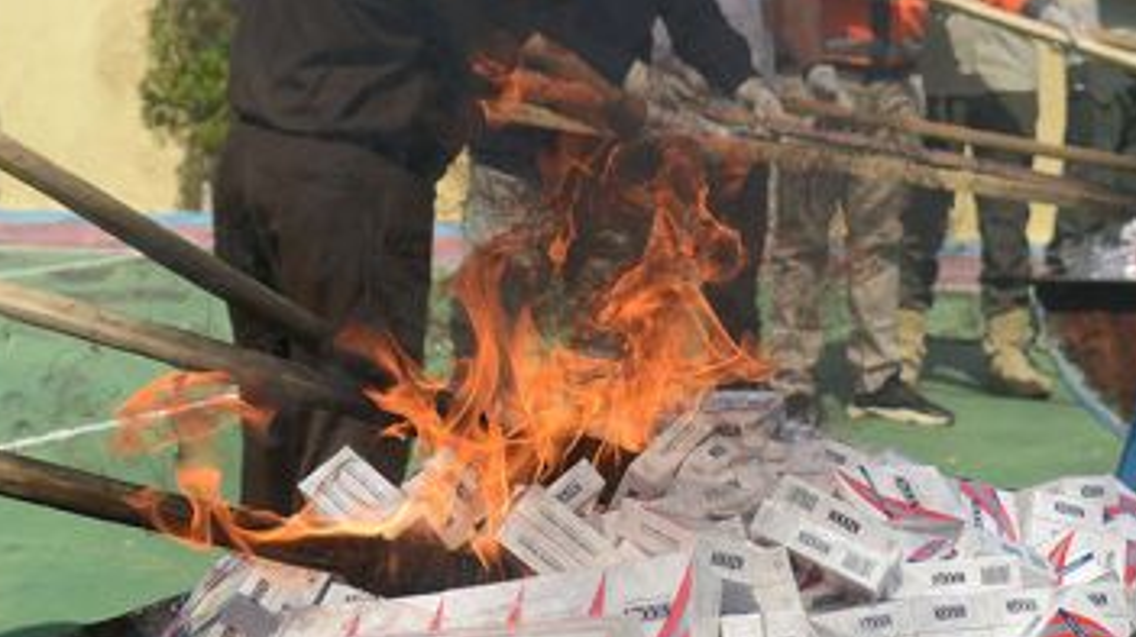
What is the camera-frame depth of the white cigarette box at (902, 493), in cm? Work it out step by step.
Edges: (838, 475), (961, 506)
Actual size parallel to the image plane: about 15.8 cm
Size in pixels = sqrt((961 - 838)^2 + (506 - 475)^2) = 127 px
Focal length: about 2080 px
Depth = focal length * actual size / size in pixels = 2080 * 15.8 / 127 = 258.8 cm
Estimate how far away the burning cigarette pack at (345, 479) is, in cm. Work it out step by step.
Edges: (320, 465), (385, 519)
Actual size parallel to the image plane: about 9.8 cm
Size in pixels = sqrt((385 - 320)^2 + (519 - 465)^2) = 85 px
Depth = focal length * actual size / size in pixels = 2080 * 9.8 / 85 = 239.8 cm
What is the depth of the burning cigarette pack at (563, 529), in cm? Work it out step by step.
Edges: (499, 538), (595, 513)
Actual size parallel to the image plane: about 11.4 cm
Size in pixels = sqrt((595 - 499)^2 + (538 - 513)^2) = 99 px
Depth = focal length * actual size / size in pixels = 2080 * 11.4 / 99 = 239.5 cm
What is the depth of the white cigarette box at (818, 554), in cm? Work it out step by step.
Edges: (756, 513), (892, 579)
Actual size parallel to the image plane: about 17.3 cm
Size in pixels = sqrt((892 - 756)^2 + (579 - 513)^2) = 151 px
Depth = focal length * actual size / size in pixels = 2080 * 17.3 / 151 = 238.3 cm
